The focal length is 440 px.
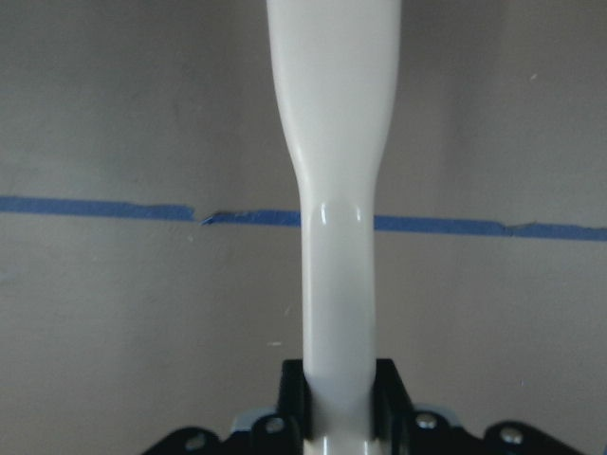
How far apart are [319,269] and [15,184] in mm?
234

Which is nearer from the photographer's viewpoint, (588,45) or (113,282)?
(588,45)

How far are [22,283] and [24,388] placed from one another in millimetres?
88

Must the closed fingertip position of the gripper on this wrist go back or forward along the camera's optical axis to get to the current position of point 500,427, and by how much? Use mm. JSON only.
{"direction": "back", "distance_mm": 52}

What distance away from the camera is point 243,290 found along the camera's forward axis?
0.30 meters

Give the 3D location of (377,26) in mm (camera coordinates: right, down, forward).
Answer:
(20, -57, 125)

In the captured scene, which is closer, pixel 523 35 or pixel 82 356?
pixel 523 35

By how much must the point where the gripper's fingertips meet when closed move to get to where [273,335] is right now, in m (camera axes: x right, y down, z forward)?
(-0.036, 0.019, 0.153)

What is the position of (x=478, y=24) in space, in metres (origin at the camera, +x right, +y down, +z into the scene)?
(0.096, -0.114, 0.248)

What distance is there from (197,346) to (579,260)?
0.28 metres

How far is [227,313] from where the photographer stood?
30.5 cm

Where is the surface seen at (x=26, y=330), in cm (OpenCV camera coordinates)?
(-19.8, 7.4, 30.5)

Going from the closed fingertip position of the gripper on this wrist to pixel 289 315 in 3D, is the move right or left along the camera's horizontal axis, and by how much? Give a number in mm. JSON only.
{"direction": "left", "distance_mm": 24}

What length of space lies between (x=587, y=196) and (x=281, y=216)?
7.86 inches

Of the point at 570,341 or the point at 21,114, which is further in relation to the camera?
the point at 570,341

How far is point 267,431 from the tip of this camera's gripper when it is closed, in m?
0.06

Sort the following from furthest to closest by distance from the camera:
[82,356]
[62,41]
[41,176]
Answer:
[82,356] → [41,176] → [62,41]

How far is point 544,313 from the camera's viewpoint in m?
0.32

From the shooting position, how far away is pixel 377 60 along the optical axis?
0.13m

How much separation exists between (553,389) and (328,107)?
0.33 metres

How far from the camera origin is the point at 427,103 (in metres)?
0.26

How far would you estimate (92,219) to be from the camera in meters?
0.28

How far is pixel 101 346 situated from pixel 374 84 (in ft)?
0.91

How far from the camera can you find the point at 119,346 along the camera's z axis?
31.1 centimetres

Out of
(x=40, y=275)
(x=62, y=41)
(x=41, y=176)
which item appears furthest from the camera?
(x=40, y=275)

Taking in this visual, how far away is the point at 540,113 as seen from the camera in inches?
10.49

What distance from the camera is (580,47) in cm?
25.3
